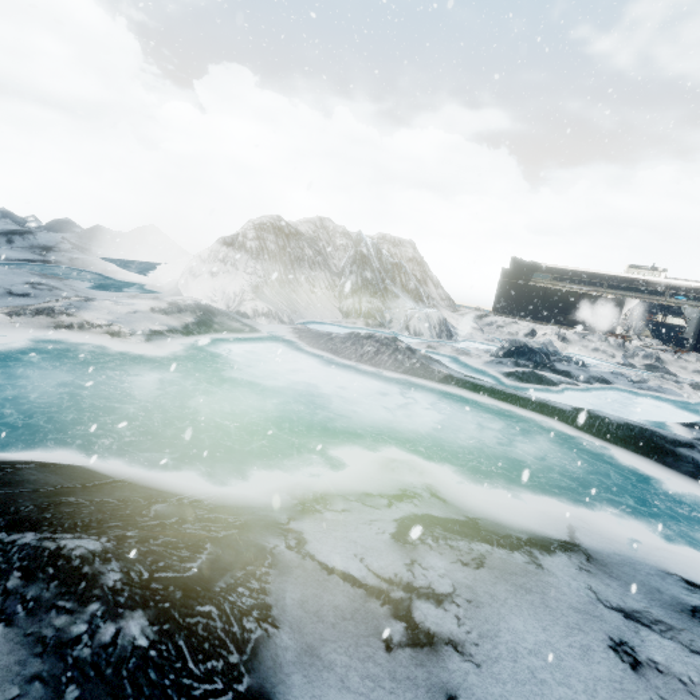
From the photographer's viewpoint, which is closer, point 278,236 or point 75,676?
point 75,676

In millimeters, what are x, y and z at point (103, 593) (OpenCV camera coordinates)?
(-1663, 1633, 2903)

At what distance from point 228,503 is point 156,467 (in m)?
1.62

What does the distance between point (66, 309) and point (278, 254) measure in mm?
12020

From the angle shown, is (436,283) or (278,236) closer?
(278,236)

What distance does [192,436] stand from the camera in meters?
7.65

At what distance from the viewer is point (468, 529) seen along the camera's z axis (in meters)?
5.52

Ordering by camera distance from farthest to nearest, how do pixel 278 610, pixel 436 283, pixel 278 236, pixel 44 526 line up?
pixel 436 283 > pixel 278 236 > pixel 278 610 > pixel 44 526

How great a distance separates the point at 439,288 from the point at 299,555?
1186 inches

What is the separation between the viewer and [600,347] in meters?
26.9

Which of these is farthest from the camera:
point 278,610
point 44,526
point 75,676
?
point 278,610

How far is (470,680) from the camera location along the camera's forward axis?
3.52m

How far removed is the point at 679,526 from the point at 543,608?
4.91 metres

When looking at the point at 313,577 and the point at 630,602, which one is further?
the point at 630,602

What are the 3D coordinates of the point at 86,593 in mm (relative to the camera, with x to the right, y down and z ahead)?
(-1764, 1617, 2871)

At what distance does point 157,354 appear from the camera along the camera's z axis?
37.4ft

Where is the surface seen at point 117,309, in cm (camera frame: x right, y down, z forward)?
(-788, -140, 1412)

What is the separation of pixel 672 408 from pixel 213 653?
18720 millimetres

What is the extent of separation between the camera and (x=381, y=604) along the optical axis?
411 cm

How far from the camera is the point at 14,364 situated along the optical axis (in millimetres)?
9291

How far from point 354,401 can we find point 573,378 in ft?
36.0

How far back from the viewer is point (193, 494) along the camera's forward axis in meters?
5.53

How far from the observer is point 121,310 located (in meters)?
14.1
